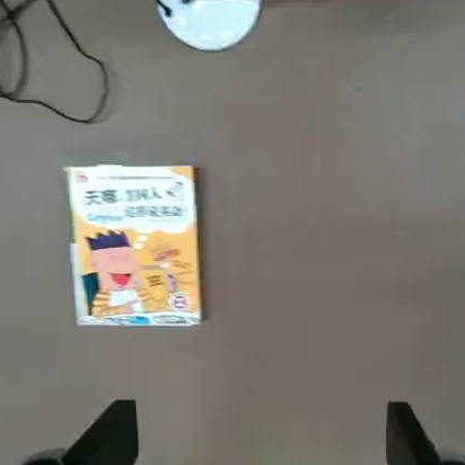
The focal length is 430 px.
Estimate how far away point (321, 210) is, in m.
0.647
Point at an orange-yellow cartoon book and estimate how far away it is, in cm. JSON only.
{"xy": [135, 262], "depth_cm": 62.9}
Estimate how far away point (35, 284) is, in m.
0.651
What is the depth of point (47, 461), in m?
0.100
